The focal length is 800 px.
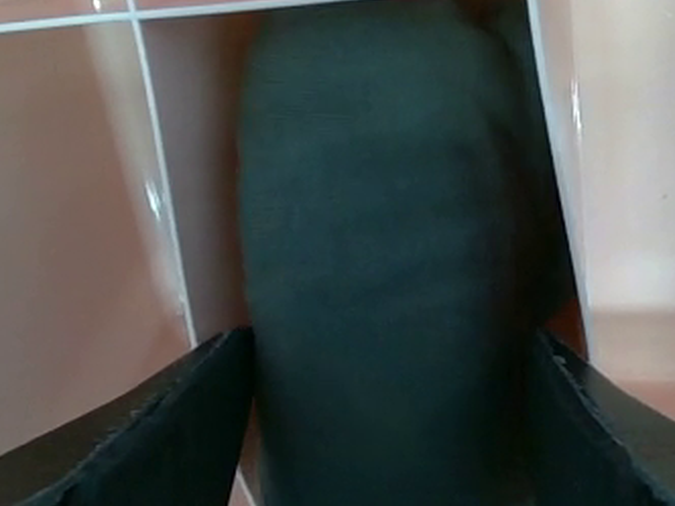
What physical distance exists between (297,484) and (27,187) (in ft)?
0.293

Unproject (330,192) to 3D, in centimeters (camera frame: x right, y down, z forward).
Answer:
(-0.1, -1.0, 12.5)

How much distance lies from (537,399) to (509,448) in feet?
0.044

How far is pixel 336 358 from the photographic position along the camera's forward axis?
0.130 meters

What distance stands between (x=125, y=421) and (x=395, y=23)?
71mm

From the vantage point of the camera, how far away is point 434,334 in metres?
0.126

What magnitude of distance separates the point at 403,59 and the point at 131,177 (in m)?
0.106

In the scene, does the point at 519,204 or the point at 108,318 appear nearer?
the point at 519,204

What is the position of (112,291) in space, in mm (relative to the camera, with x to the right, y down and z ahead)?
(-55, 9, 204)

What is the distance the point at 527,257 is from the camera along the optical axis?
130mm

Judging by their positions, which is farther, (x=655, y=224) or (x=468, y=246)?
(x=655, y=224)

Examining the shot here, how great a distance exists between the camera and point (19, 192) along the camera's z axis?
0.580 feet

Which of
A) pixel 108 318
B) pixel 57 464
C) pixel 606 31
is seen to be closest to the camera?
pixel 57 464

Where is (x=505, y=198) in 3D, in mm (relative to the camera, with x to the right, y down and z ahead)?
(27, -9, 125)

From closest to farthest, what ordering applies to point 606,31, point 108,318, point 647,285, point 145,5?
point 145,5
point 606,31
point 647,285
point 108,318

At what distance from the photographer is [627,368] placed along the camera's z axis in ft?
0.629

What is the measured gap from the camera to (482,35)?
0.125 meters

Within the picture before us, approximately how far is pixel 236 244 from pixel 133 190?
7.3cm

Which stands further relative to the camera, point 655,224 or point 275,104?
point 655,224

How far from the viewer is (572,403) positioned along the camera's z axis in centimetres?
10.3

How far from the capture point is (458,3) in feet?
0.415

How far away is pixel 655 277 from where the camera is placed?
17.8 cm
